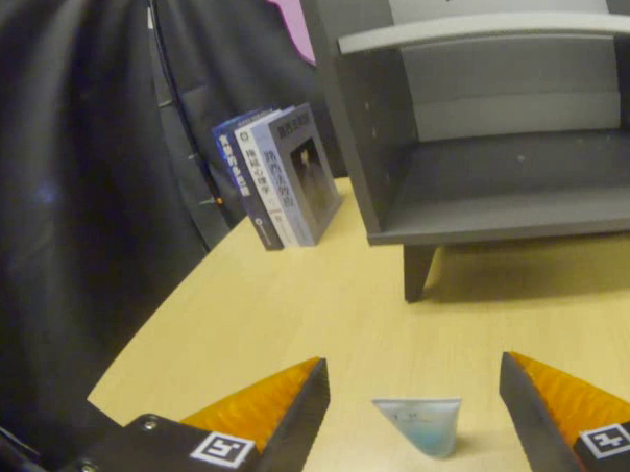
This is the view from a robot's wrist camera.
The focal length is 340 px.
So how far away from us is the light wooden table seen at (552,333) in this picture?
28.2 cm

Depth of the pale shelf seen at (521,29) from the viewer?
18.0 cm

i need the depth for the grey cabinet seen at (510,188)
31.7 cm

What's the camera depth reading for point (246,306)?
53.1 cm

How far from the camera would you say point (312,201) is?
61.6 cm

